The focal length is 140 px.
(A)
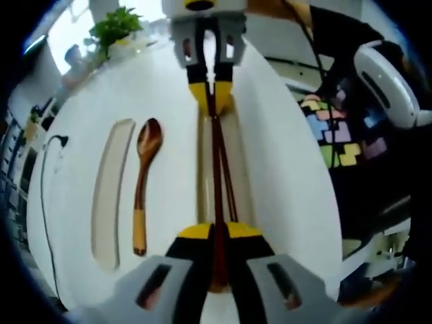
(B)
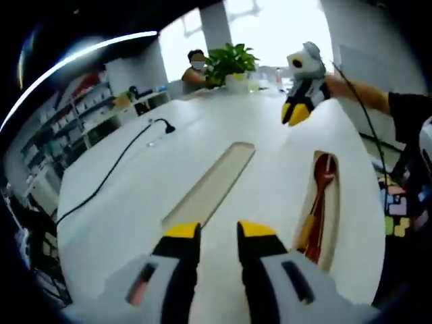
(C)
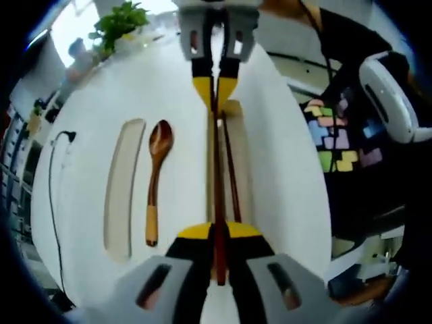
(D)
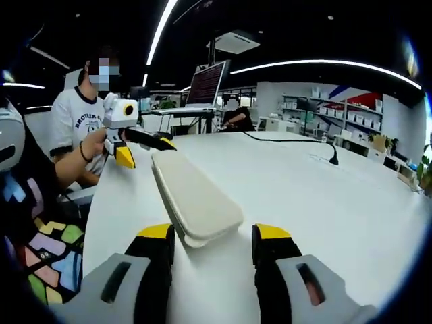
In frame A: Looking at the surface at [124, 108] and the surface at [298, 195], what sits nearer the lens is the surface at [298, 195].
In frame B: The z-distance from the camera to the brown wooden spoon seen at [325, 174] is 184 mm.
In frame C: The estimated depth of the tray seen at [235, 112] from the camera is 224 mm.
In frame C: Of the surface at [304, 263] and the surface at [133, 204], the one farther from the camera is the surface at [133, 204].
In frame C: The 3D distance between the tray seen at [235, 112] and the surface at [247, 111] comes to 22 mm.
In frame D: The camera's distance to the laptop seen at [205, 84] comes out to 680 mm.
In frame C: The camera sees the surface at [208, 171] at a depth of 184 mm.
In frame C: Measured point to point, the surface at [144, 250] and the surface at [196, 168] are 138 mm apart.
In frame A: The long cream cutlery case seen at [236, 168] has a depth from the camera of 160 mm.
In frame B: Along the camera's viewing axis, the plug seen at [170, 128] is 450 mm out.
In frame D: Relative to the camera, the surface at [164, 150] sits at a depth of 305 mm.
